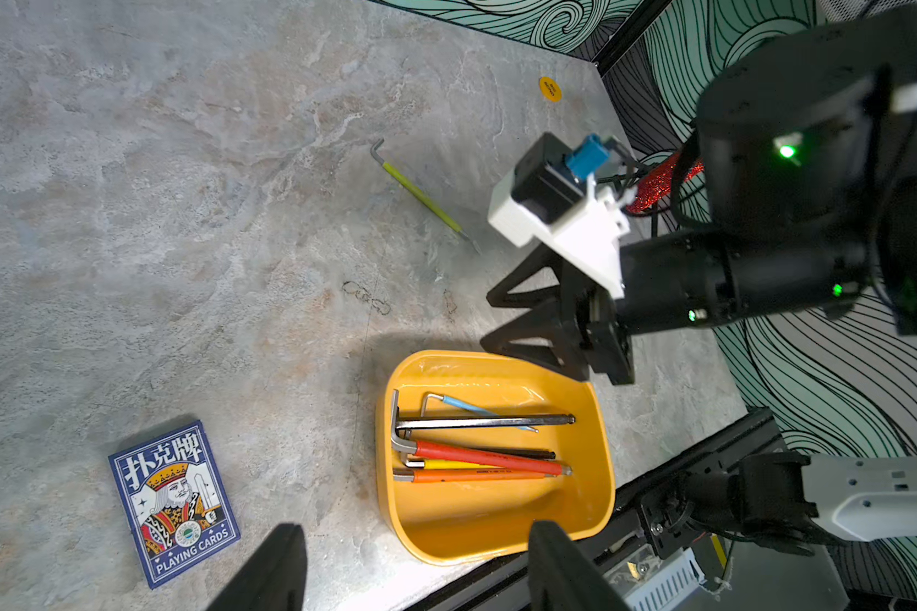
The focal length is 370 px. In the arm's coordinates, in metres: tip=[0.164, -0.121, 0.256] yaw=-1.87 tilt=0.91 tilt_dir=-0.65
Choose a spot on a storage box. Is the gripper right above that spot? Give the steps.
Storage box: at (494, 526)
Going straight down, the gripper lands at: (296, 500)
Error right in the picture ≈ 0.185 m
Error up in the picture ≈ -0.026 m
Picture right, in the arm's axes = (cos(yaw), sin(yaw)) = (cos(-1.87), sin(-1.87)) = (-0.295, -0.956)
Picture up, in the arm's axes = (-sin(yaw), cos(yaw)) = (0.956, -0.295)
Move = error right × picture right + error up × picture up = 0.185 × (-0.295, -0.956) + (-0.026) × (0.956, -0.295) = (-0.079, -0.169) m
Goal = tip + move = (0.164, -0.121) + (-0.079, -0.169) = (0.085, -0.290) m
Distance to move = √((-0.079)² + (-0.169)²) = 0.187 m
Lined up (within 0.02 m)? 0.187 ≥ 0.02, so no
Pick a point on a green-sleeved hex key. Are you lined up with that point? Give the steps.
Green-sleeved hex key: at (420, 195)
Going straight down, the gripper lands at: (296, 500)
Error right in the picture ≈ 0.115 m
Error up in the picture ≈ 0.330 m
Picture right, in the arm's axes = (cos(yaw), sin(yaw)) = (cos(-1.87), sin(-1.87)) = (-0.295, -0.956)
Picture up, in the arm's axes = (-sin(yaw), cos(yaw)) = (0.956, -0.295)
Move = error right × picture right + error up × picture up = 0.115 × (-0.295, -0.956) + 0.330 × (0.956, -0.295) = (0.282, -0.207) m
Goal = tip + move = (0.164, -0.121) + (0.282, -0.207) = (0.446, -0.328) m
Distance to move = √(0.282² + (-0.207)²) = 0.350 m
Lined up (within 0.02 m)? 0.350 ≥ 0.02, so no
